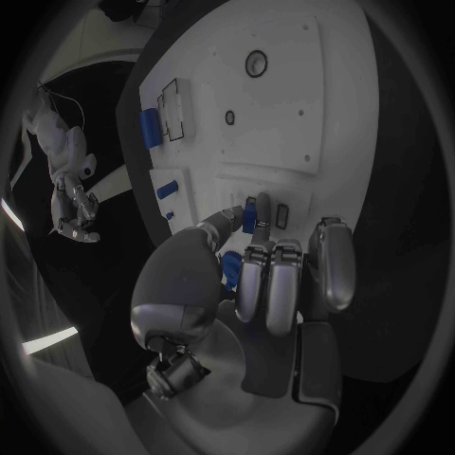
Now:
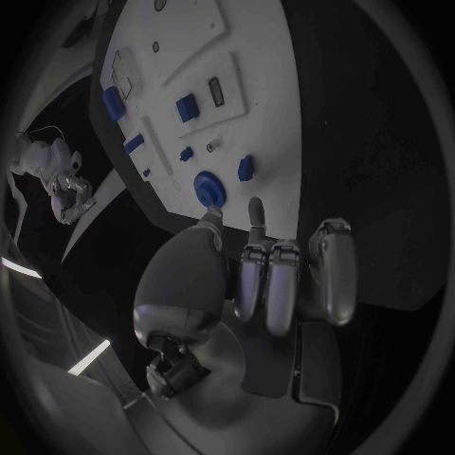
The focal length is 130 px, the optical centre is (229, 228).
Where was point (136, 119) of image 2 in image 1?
[175, 164]
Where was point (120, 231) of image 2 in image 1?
[115, 229]
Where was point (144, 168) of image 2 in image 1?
[168, 210]
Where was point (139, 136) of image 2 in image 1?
[174, 182]
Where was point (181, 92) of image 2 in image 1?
[243, 187]
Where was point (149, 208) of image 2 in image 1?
[155, 231]
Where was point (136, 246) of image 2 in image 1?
[127, 250]
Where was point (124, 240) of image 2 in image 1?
[117, 239]
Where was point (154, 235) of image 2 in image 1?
[147, 246]
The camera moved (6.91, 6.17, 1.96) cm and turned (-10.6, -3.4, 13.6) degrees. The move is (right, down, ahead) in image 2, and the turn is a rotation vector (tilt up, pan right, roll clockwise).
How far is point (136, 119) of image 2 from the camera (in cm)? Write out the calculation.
In image 1: (175, 164)
Lens distortion: too large to triangulate
Depth ~ 18.7 cm
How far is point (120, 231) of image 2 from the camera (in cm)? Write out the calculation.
In image 1: (115, 229)
Lens distortion: too large to triangulate
Depth ~ 123.8 cm
